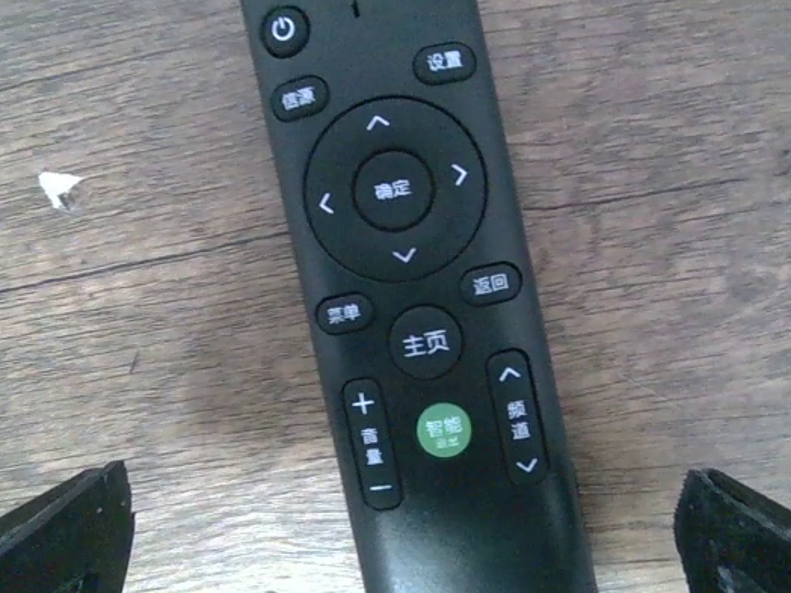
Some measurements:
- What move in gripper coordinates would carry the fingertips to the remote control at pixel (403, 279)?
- left 0.1in; up 1.3in; forward 0.6in
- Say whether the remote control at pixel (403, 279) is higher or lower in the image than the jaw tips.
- higher
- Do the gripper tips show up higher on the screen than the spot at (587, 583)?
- yes
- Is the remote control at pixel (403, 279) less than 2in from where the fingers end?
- yes
